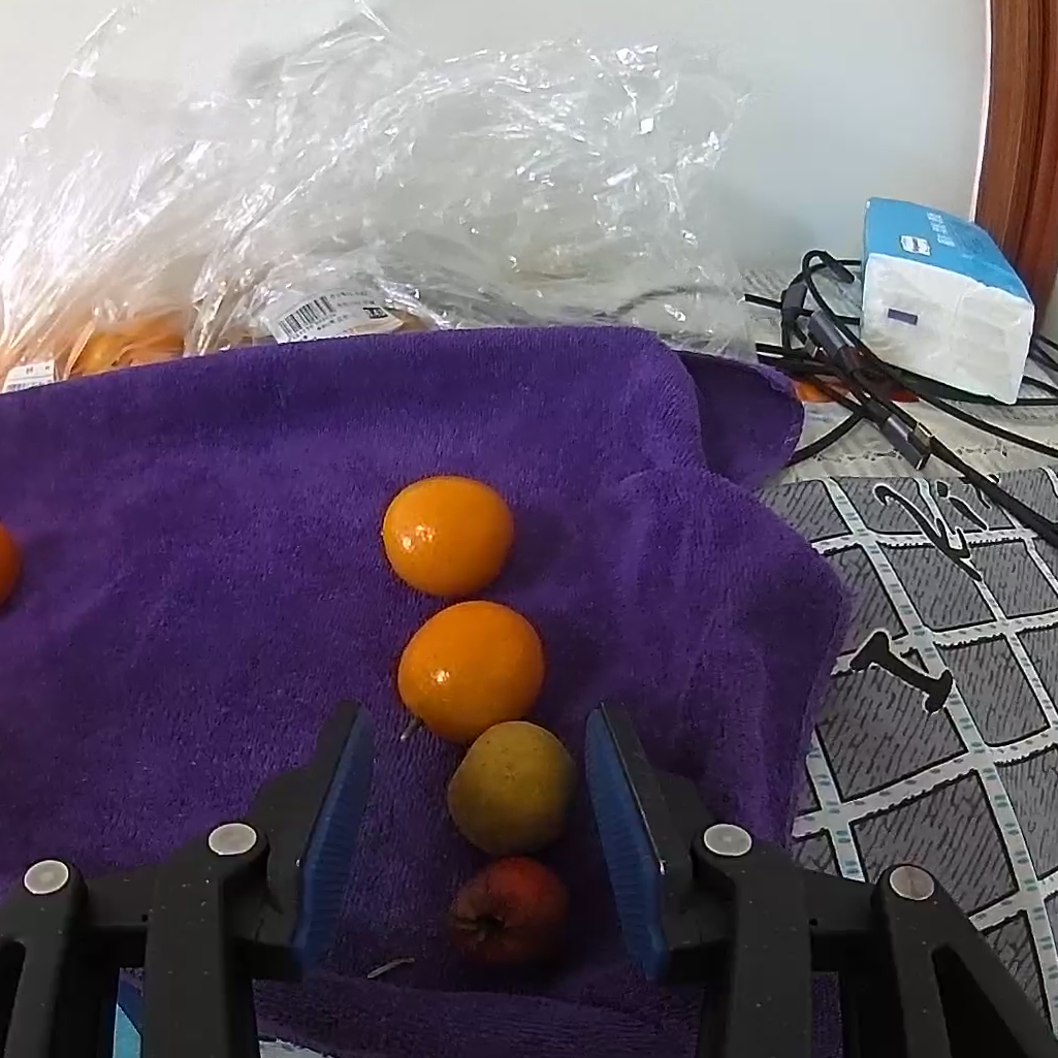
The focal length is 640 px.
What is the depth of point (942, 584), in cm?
15.8
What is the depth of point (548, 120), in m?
0.221
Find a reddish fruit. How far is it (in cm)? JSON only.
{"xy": [509, 914], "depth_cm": 10.1}
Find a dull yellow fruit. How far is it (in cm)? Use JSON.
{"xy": [515, 779], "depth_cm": 11.7}
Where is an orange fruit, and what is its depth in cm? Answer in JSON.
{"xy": [469, 672], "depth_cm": 13.3}
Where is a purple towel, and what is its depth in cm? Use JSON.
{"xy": [211, 587], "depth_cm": 18.8}
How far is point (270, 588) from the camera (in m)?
0.184
